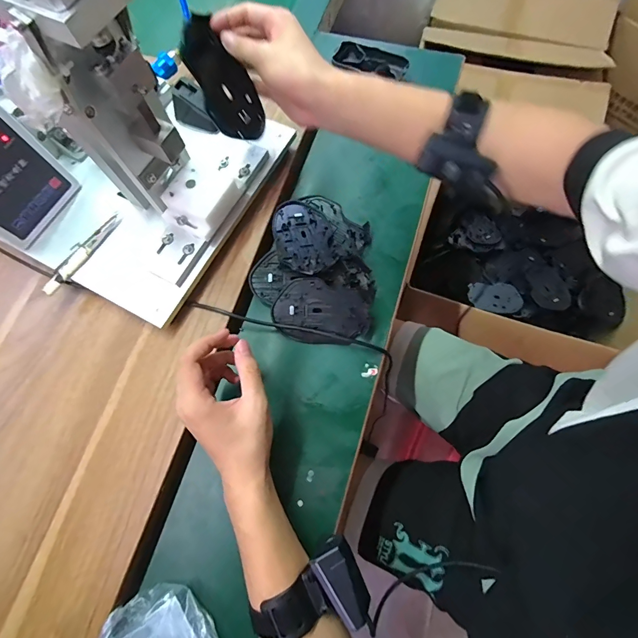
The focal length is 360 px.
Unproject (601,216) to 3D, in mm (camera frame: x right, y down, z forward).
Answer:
(241, -87, 309)

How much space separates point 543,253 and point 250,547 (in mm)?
862

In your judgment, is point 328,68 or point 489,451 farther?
point 489,451

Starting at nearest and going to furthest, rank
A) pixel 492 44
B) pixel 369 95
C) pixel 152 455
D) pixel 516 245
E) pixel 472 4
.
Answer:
pixel 369 95
pixel 152 455
pixel 516 245
pixel 492 44
pixel 472 4

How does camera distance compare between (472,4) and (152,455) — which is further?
(472,4)

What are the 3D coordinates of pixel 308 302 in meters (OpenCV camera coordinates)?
(-0.012, -0.019, 0.430)

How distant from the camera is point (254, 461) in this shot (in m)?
0.323

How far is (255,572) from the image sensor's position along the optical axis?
1.023 feet

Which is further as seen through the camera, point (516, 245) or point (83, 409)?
point (516, 245)

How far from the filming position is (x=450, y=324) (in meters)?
0.832

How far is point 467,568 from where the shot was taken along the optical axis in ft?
1.504

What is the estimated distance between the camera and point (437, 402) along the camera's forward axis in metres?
0.554

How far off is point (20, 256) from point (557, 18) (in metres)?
1.456

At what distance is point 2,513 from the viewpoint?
0.357 m

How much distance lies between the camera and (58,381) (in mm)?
398

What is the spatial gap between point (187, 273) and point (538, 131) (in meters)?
0.377

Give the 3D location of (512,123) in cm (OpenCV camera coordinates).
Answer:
(17.7, -18.0, 33.2)

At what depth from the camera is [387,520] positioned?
0.507 metres

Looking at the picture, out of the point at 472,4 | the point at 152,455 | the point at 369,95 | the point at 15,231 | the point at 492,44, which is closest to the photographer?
the point at 369,95

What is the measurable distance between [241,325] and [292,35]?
301 millimetres

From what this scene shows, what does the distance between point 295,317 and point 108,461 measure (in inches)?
9.72

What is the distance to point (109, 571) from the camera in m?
0.336

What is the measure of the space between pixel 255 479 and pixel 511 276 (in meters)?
0.755
